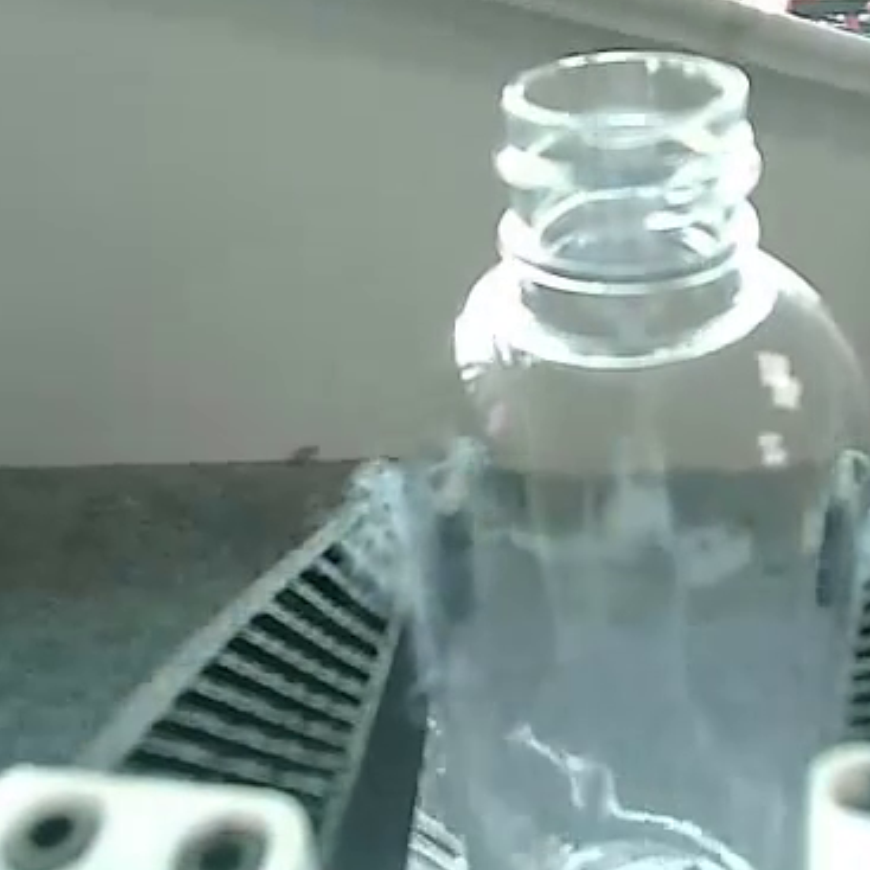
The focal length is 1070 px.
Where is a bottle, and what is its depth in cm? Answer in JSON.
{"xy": [638, 589], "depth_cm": 10.2}
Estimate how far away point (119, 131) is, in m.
0.419
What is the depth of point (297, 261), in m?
0.477
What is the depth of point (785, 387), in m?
0.103
